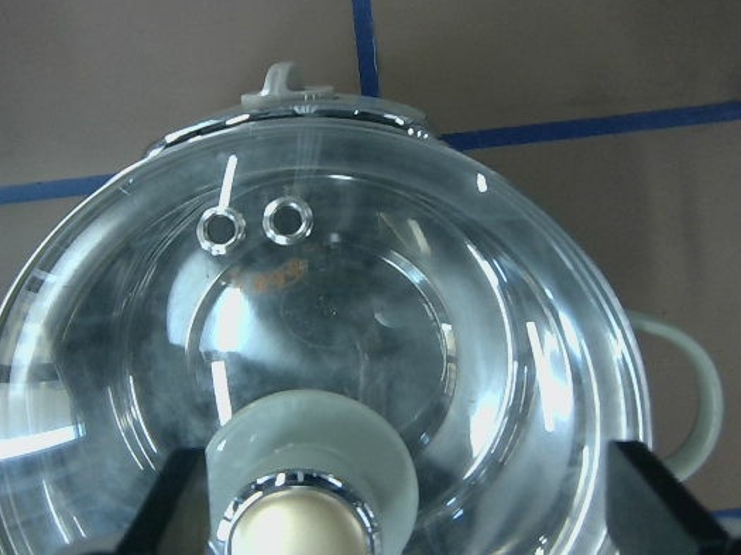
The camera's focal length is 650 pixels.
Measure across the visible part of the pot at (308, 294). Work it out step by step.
True span ≈ 21.6 cm
Edge pixels: (0, 309), (621, 309)
Span in the image = 621 − 0 = 621 px
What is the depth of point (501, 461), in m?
0.271
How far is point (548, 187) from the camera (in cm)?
35.7
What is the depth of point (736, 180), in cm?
35.6
